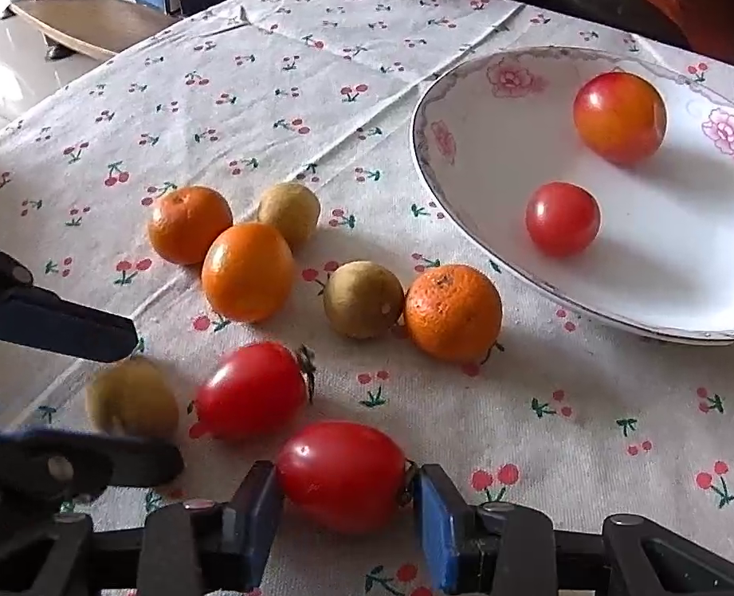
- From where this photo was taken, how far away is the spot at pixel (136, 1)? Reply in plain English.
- From where the picture was taken, the spot at pixel (136, 1) is about 28.7 inches away.
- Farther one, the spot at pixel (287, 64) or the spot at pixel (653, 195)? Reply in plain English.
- Comparing the spot at pixel (653, 195) and the spot at pixel (287, 64), the more distant object is the spot at pixel (287, 64).
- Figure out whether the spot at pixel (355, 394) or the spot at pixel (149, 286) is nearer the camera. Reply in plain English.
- When the spot at pixel (149, 286) and the spot at pixel (355, 394) are compared by distance to the camera, the closer is the spot at pixel (355, 394).
